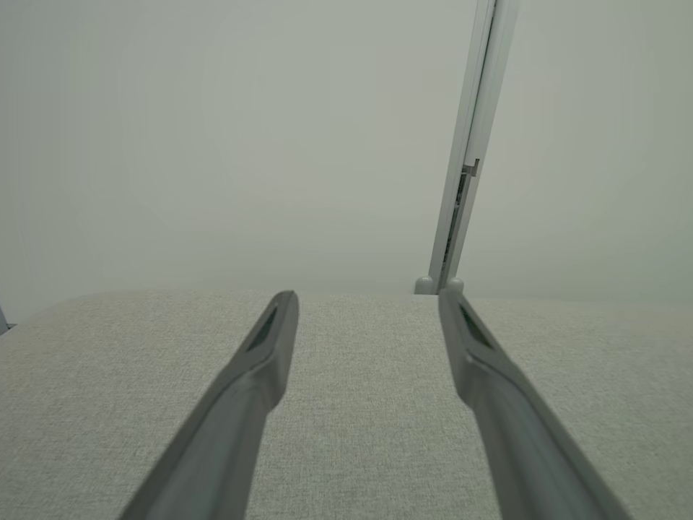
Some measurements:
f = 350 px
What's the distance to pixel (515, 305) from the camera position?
I'd say 44.3 cm.
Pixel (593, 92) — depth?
Somewhere near 66.8 cm.
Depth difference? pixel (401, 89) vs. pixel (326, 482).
by 46.3 cm
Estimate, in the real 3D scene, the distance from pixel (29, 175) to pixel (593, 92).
That's roughly 111.7 cm.
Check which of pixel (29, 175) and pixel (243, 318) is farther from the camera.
It would be pixel (29, 175).
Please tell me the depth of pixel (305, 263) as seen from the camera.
79.8 cm or so.
